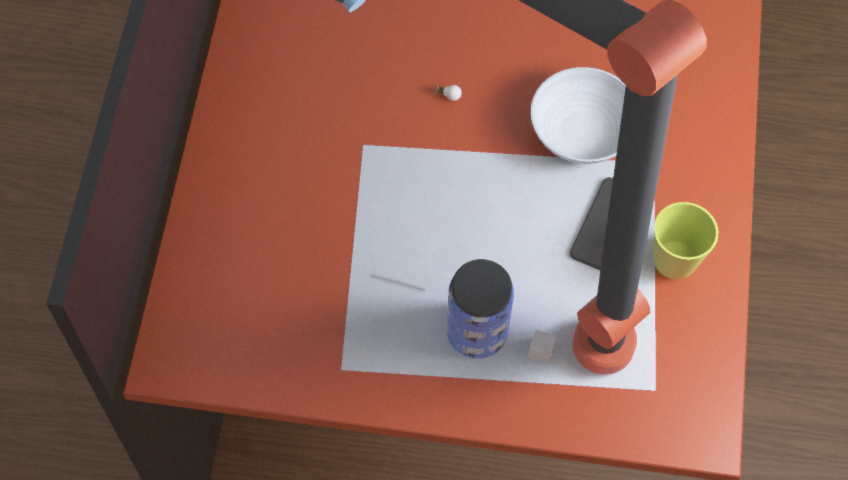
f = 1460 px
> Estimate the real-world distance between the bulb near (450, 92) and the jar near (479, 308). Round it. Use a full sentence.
Between the bulb near (450, 92) and the jar near (479, 308), the distance is 0.4 m.
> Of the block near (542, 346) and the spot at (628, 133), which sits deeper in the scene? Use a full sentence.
Of the block near (542, 346) and the spot at (628, 133), the one with the larger depth is the block near (542, 346).
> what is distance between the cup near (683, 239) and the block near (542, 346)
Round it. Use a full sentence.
The vector from the cup near (683, 239) to the block near (542, 346) has a length of 0.3 m.
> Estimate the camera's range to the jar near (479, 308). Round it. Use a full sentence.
In camera coordinates, the jar near (479, 308) has a depth of 1.9 m.
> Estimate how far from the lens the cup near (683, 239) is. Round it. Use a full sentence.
The estimated depth of the cup near (683, 239) from the camera is 2.1 m.
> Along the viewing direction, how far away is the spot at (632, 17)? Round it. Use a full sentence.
Relative to the camera, the spot at (632, 17) sits at a depth of 1.4 m.
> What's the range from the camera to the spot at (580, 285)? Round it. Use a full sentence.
In camera coordinates, the spot at (580, 285) has a depth of 2.1 m.
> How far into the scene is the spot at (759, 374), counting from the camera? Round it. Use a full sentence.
The distance from the camera to the spot at (759, 374) is 3.0 m.
